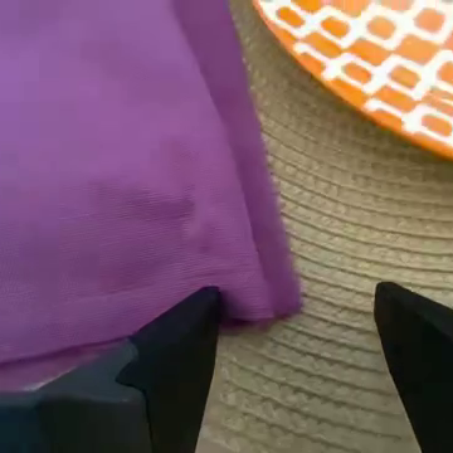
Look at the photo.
| the purple napkin at (66, 195) side relative to gripper (left/right) | left |
| the purple napkin at (66, 195) z-depth (metres) | 0.119 |
| the purple napkin at (66, 195) vertical misalignment, end effector frame (metres) | up 0.024 |
